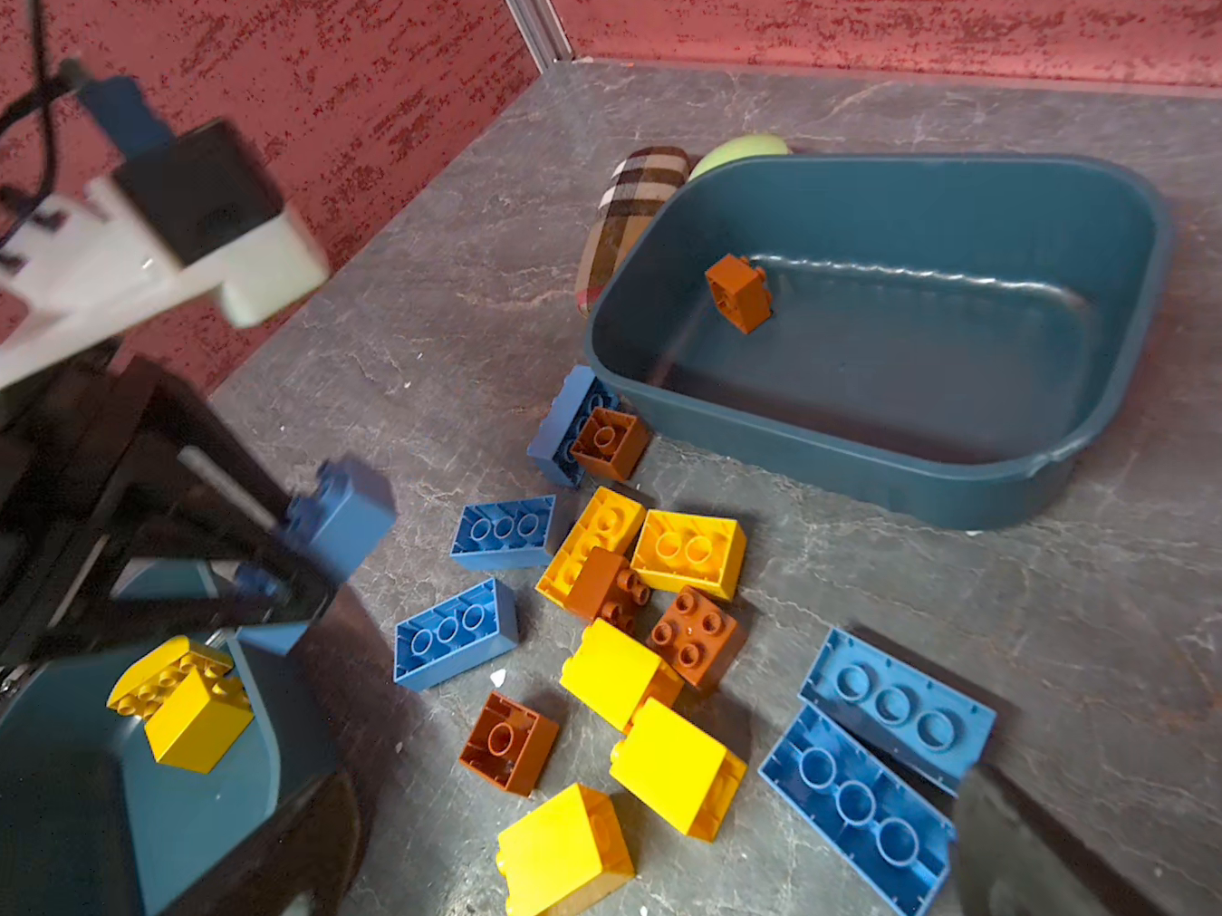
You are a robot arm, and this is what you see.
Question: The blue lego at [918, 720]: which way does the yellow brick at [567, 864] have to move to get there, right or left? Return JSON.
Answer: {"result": "right"}

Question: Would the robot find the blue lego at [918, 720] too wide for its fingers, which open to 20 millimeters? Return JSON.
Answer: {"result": true}

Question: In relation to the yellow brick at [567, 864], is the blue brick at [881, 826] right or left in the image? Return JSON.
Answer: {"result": "right"}

